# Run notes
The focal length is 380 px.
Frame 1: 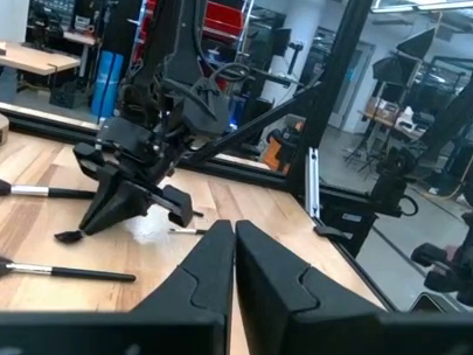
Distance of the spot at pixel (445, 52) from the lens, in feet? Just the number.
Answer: 15.1
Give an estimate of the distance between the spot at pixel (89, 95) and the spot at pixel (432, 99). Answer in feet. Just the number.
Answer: 12.1
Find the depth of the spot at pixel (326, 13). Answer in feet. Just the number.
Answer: 14.2
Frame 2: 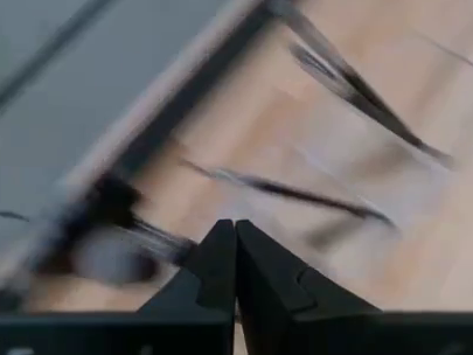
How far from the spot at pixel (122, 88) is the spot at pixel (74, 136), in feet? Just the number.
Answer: 0.8
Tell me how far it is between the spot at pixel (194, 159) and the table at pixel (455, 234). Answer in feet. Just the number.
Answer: 0.6
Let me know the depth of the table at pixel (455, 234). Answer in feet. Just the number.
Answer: 0.8
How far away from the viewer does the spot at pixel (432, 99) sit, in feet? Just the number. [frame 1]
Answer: 14.5
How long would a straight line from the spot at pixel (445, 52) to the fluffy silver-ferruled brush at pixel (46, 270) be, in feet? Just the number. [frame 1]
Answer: 17.1
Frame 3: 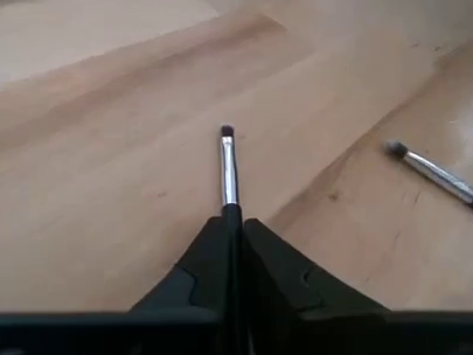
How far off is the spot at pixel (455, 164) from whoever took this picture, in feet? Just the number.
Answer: 0.6
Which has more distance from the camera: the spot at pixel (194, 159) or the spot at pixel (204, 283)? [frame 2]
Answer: spot at pixel (194, 159)
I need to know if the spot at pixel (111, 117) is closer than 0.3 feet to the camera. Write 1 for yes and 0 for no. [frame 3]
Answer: 0
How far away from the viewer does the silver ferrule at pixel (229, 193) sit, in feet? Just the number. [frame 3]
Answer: 0.4
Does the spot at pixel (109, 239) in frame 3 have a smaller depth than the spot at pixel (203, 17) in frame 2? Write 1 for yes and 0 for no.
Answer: 1
